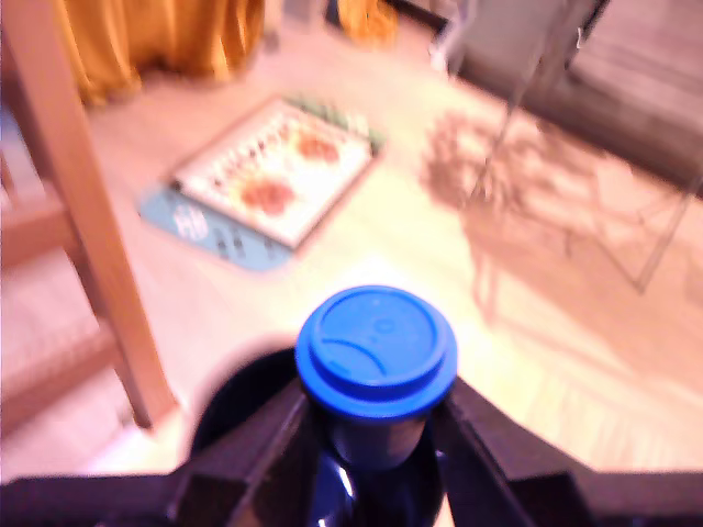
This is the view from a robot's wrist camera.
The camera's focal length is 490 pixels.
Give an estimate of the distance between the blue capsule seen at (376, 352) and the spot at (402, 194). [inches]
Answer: 56.5 in
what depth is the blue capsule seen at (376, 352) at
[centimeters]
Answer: 10.2 cm
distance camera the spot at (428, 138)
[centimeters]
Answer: 176.1 cm
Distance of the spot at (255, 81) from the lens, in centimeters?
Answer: 174.9 cm
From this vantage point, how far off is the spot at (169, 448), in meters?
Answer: 0.237 m
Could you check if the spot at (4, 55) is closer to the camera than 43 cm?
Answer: yes
